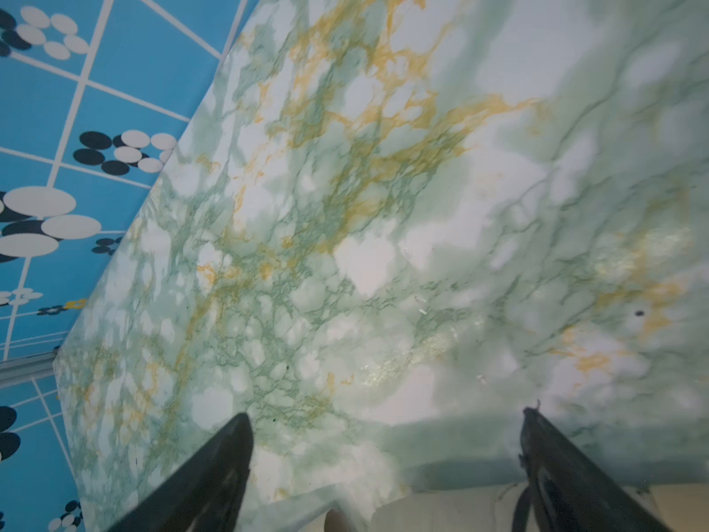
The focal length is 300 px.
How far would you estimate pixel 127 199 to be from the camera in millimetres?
434

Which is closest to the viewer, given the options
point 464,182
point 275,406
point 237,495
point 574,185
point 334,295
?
point 237,495

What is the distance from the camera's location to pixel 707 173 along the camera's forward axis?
103mm

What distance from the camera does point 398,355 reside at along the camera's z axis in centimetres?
18.3

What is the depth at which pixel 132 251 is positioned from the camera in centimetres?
39.2

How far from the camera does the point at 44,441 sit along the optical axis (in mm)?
620

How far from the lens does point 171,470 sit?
0.35m

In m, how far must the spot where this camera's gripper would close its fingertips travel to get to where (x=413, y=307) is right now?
0.09

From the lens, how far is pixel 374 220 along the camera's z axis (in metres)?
0.19

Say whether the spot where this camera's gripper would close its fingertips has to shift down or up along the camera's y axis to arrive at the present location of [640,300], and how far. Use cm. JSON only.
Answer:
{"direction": "up", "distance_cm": 3.5}

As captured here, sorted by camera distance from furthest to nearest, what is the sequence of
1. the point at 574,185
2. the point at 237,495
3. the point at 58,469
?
the point at 58,469, the point at 574,185, the point at 237,495

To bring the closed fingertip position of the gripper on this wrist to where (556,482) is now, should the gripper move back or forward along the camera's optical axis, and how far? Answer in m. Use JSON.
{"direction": "back", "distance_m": 0.029}

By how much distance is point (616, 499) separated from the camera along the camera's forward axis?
0.183 ft

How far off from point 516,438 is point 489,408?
0.02 metres

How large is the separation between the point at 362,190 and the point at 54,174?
15.35 inches

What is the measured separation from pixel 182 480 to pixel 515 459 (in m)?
0.15

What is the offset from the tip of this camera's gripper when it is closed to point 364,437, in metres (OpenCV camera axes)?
(-0.001, 0.058, 0.105)

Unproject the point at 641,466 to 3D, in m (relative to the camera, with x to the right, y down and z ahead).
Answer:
(0.123, 0.080, 0.119)

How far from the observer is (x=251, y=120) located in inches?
9.96

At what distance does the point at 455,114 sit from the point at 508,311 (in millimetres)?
102

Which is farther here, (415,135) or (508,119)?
(415,135)

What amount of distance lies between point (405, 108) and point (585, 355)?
0.15 meters

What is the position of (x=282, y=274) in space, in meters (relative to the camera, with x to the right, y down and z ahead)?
(-0.055, 0.006, 0.239)

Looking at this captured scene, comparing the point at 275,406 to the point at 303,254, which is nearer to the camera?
the point at 303,254

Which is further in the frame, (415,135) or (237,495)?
(415,135)

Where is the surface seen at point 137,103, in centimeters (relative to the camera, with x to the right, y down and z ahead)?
(-22.7, -16.0, 32.9)

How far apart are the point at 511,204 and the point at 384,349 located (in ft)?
0.35
